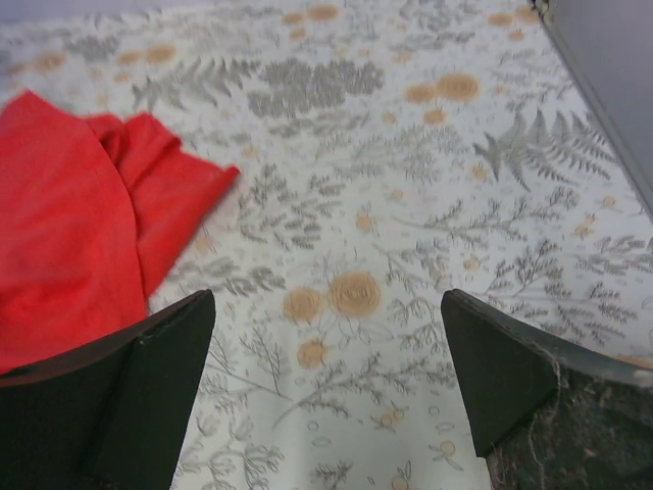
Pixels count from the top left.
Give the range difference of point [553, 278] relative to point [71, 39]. -234 millimetres
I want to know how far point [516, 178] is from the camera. 354 millimetres
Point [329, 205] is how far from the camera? 353 millimetres
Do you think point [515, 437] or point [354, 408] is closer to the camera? Point [515, 437]
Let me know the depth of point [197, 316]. 132 millimetres
